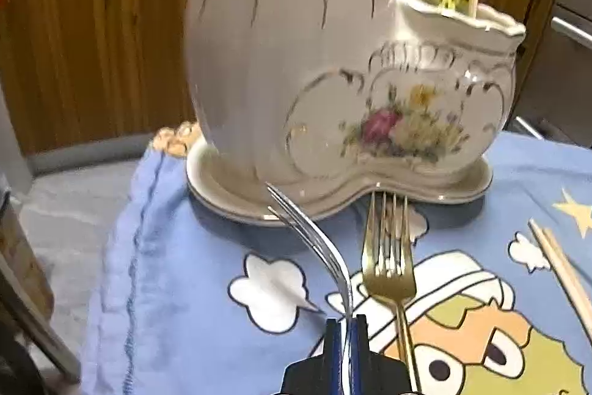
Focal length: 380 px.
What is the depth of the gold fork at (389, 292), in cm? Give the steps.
True span ≈ 2.4 cm
Edge pixels: (369, 294), (416, 290)
Apparent span = √((416 − 369)² + (294 − 290)²) = 47 px
Depth = focal length × true span / apparent span = 380 × 2.4 / 47 = 19.4 cm
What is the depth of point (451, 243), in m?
0.211
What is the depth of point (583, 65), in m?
0.502
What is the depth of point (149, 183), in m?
0.191
